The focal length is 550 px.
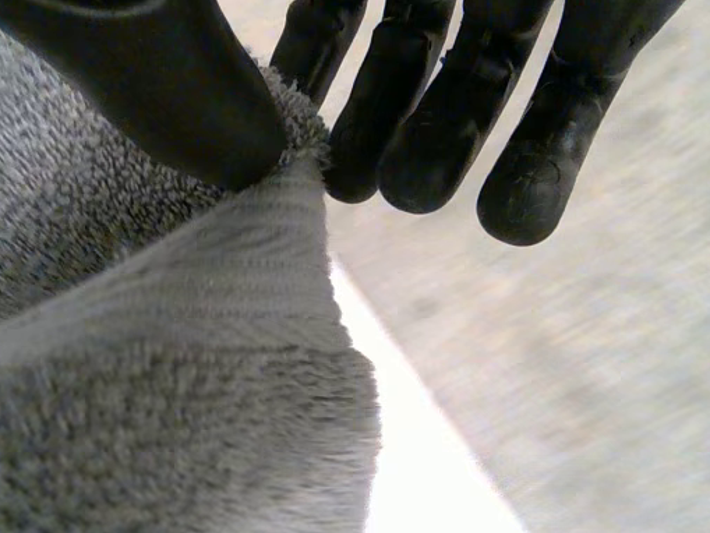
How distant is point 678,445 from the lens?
0.572 m

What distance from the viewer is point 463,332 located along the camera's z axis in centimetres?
67.2

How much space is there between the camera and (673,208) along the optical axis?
1.843 feet

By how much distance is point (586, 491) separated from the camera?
24.30 inches

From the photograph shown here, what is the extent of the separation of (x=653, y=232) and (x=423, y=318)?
0.906ft

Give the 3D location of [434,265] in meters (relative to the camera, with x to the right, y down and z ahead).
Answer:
(0.098, -0.001, 0.685)

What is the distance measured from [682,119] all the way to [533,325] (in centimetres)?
26.5

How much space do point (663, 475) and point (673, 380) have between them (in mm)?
101

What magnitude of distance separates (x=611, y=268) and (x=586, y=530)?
293 millimetres

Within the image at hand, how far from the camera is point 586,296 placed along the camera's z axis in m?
0.605

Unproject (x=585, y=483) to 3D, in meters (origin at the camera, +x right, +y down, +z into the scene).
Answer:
(0.255, 0.240, 0.617)

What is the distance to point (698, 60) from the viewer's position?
1.784 feet

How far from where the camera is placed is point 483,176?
649 millimetres

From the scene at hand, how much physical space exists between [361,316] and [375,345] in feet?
0.147

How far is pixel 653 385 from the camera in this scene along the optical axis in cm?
58.0

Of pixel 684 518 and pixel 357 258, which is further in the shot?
pixel 357 258

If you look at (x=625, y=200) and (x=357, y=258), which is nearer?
(x=625, y=200)

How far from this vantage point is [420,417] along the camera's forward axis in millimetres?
655

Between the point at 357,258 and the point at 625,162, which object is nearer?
the point at 625,162

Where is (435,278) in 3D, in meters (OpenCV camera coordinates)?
(0.100, 0.014, 0.686)

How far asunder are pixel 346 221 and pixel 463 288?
18.2cm
